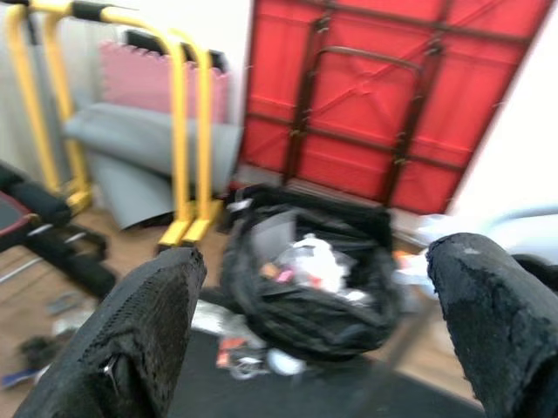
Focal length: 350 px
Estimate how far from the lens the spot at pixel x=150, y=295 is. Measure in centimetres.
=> Looks like 7.2 cm.
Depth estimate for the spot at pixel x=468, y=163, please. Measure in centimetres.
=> Close to 118.9 cm.
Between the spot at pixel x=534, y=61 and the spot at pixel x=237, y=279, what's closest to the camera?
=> The spot at pixel x=237, y=279.
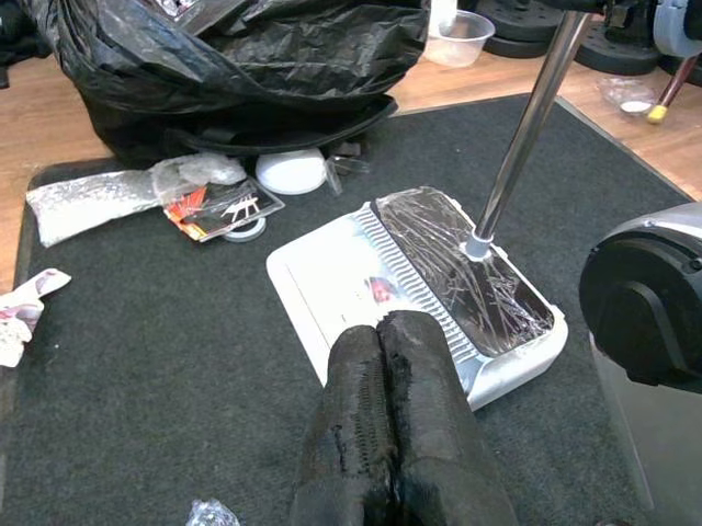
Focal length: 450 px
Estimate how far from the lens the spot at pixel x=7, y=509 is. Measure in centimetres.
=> Looks like 34.7 cm.
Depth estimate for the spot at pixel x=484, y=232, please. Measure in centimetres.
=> Close to 43.0 cm.
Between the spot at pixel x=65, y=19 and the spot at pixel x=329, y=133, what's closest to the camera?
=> The spot at pixel x=65, y=19.
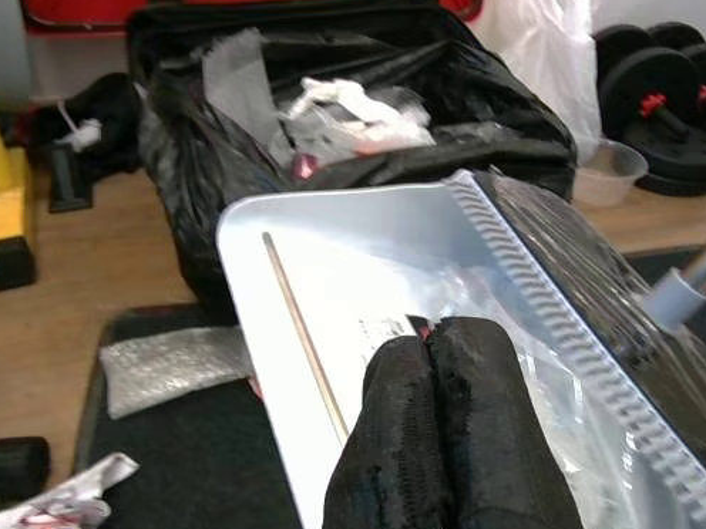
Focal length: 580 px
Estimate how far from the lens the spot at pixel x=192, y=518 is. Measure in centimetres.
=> Looks like 54.1 cm.
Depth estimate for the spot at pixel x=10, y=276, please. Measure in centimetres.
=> Close to 79.9 cm.
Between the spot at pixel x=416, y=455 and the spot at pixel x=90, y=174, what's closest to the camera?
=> The spot at pixel x=416, y=455.
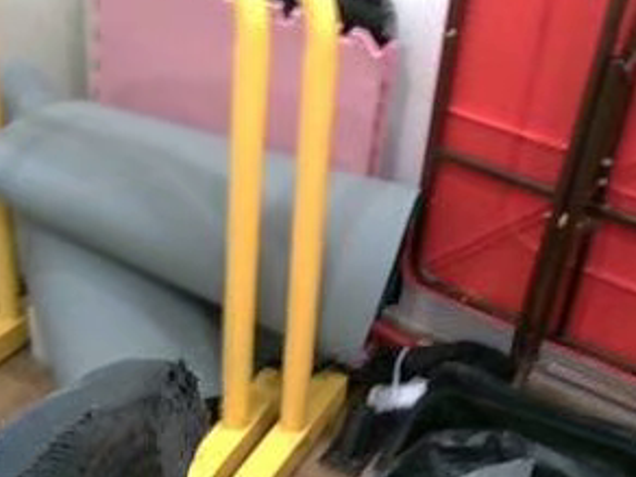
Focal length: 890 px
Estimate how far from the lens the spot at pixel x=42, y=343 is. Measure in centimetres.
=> Looks like 138.8 cm.
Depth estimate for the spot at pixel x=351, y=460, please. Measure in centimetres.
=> Close to 127.2 cm.
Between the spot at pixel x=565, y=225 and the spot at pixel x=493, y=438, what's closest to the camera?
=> The spot at pixel x=493, y=438.
